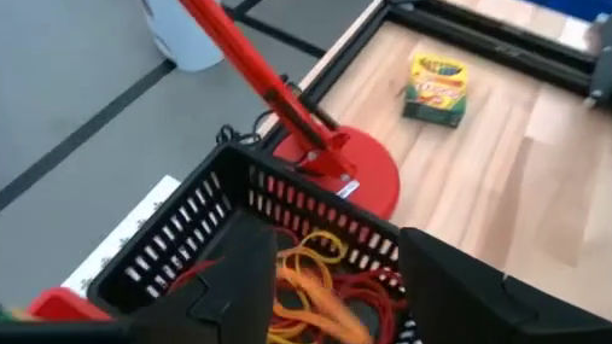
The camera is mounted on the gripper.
Estimate the camera's range to the point at 83,263. Answer in m. Format: JSON
=> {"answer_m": 1.21}
What distance separates the point at 450,155 from the camera (m)? Format: JSON
=> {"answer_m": 0.48}
Under 3.6 m from the camera, the point at 164,146? Format: JSON
=> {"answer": true}
At what distance from the camera does the point at 16,48 appear (m)? Format: JSON
=> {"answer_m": 1.77}
Need the farther of the point at 209,93 and the point at 497,99 from the camera. Format: JSON
=> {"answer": "point at 209,93"}
What's the camera depth reading for the point at 79,28 (m)? Format: JSON
=> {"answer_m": 1.87}
